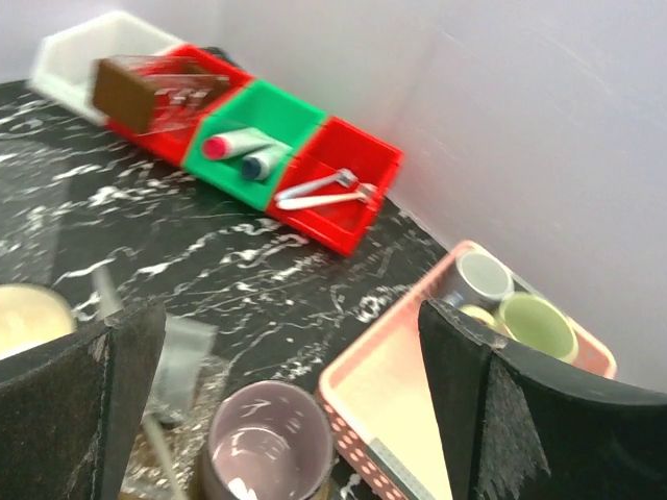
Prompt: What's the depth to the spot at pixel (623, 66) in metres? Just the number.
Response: 0.460

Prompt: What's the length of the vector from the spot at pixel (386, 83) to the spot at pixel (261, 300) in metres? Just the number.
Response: 0.357

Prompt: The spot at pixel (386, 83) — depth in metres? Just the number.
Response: 0.643

